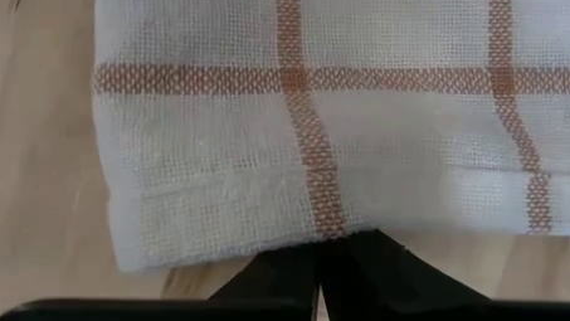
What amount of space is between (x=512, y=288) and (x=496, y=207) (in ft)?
0.096

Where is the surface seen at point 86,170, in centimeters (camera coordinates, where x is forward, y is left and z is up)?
(9.8, 4.8, -0.2)

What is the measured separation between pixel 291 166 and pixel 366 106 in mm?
23

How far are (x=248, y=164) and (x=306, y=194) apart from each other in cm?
1.4

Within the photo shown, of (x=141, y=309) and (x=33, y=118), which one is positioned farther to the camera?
(x=33, y=118)

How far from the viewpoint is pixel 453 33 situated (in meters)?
0.097

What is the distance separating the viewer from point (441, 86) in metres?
0.098

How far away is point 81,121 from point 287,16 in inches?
2.18

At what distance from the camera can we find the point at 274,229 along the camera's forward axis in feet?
0.285

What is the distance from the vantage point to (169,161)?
3.52 inches

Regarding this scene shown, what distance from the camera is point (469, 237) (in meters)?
0.106

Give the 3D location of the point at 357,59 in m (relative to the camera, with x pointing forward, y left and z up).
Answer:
(0.096, -0.017, 0.024)

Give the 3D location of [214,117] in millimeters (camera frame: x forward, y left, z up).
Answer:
(91, 16, 10)

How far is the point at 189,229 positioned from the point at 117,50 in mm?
42

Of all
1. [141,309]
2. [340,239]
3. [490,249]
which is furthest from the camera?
[490,249]

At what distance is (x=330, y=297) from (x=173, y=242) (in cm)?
3.6

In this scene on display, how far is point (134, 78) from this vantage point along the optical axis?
0.089 m

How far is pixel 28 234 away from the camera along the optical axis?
0.324 feet

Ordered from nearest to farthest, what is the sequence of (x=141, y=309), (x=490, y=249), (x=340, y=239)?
(x=141, y=309) → (x=340, y=239) → (x=490, y=249)

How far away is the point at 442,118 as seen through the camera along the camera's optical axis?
0.315ft

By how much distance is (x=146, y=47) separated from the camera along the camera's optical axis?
0.289ft
